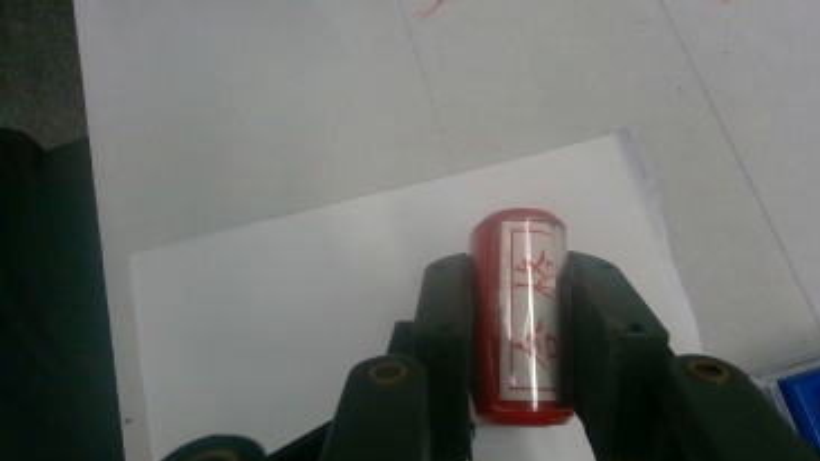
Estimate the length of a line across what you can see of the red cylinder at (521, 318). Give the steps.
Physical size ~ 4.1 cm
Edges: (520, 209), (523, 423)
Apparent size = sqrt((523 - 520)**2 + (423 - 209)**2) = 214 px
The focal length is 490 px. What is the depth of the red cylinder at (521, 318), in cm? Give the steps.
Distance = focal length * physical size / apparent size = 490 * 4.1 / 214 = 9.4 cm
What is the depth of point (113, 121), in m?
0.15
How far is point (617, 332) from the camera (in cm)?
7.4
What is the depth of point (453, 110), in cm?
15.9
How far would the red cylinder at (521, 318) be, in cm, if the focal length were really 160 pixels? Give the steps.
Distance = focal length * physical size / apparent size = 160 * 4.1 / 214 = 3.1 cm
